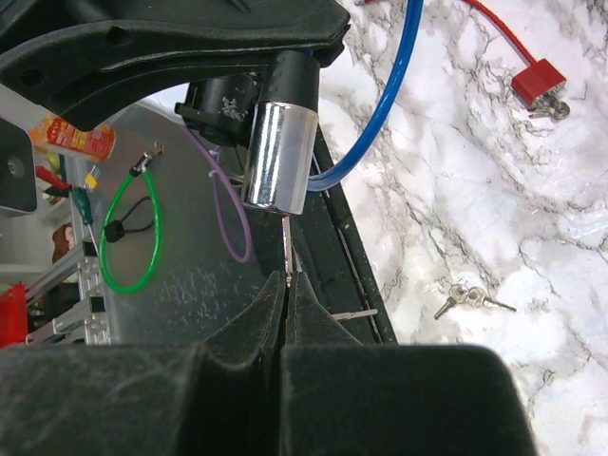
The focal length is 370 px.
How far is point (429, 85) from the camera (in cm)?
41.5
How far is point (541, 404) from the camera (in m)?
0.328
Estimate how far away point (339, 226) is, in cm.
47.2
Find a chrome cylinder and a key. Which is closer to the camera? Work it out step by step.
Chrome cylinder: pixel (281, 144), depth ≈ 13.4 cm
Key: pixel (459, 292), depth ≈ 37.4 cm
Compare the depths: 13.4 < 37.4
Answer: chrome cylinder
